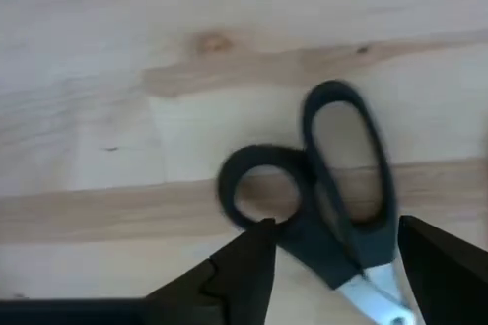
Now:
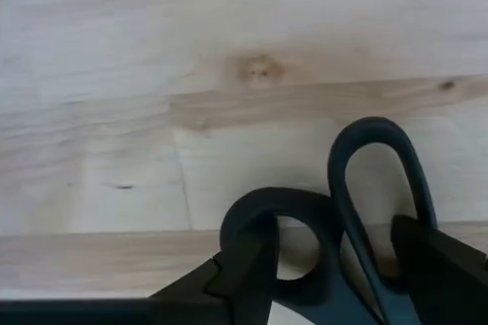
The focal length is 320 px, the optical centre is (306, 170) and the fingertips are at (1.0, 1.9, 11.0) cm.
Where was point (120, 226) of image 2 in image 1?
[111, 181]
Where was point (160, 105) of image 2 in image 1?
[139, 80]
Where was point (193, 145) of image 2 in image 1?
[166, 110]
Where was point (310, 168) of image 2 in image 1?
[265, 122]
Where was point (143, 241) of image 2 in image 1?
[131, 193]
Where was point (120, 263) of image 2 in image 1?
[114, 212]
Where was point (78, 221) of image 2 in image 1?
[75, 180]
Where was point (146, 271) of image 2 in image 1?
[136, 219]
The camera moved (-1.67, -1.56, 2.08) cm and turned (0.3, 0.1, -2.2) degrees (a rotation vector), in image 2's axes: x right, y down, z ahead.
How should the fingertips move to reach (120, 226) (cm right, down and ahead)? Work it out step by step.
In image 1: (111, 181)
Lens distortion: small
Without the rotation = (111, 181) rotated by (-0.3, -0.1, 2.2) degrees = (110, 175)
Disparity in y = 175 - 226 = -51 px
Pixels from centre = 175 - 170 = 5 px
Depth = (focal length * move down - pixels from centre * move ahead) / disparity = (320 * (-1.56) - 5 * 2.08) / (-51) = (-499.2 - 10.4) / (-51) = -509.6 / (-51) = 10.0 cm
Right of the camera = (x - centre x) * depth / focal length = (120 - 306) * 10.0 / 320 = -5.8 cm
Down from the camera = (y - centre y) * depth / focal length = (226 - 170) * 10.0 / 320 = 1.8 cm
Offset = (right, down, depth) - fingertips = (-5.8, 1.8, 10.0) - (1.0, 1.9, 11.0) = (-6.8, -0.1, -1.0) cm
Between the fingers? no
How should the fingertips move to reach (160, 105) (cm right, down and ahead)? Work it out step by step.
In image 1: (139, 80)
Lens distortion: small
Without the rotation = (139, 80) rotated by (-0.3, -0.1, 2.2) degrees = (142, 75)
Disparity in y = 75 - 105 = -30 px
Pixels from centre = 75 - 170 = -95 px
Depth = (focal length * move down - pixels from centre * move ahead) / disparity = (320 * (-1.56) - (-95) * 2.08) / (-30) = (-499.2 - (-197.6)) / (-30) = -301.6 / (-30) = 10.1 cm
Right of the camera = (x - centre x) * depth / focal length = (160 - 306) * 10.1 / 320 = -4.6 cm
Down from the camera = (y - centre y) * depth / focal length = (105 - 170) * 10.1 / 320 = -2.1 cm
Offset = (right, down, depth) - fingertips = (-4.6, -2.1, 10.1) - (1.0, 1.9, 11.0) = (-5.6, -4.0, -0.9) cm
Between the fingers? no
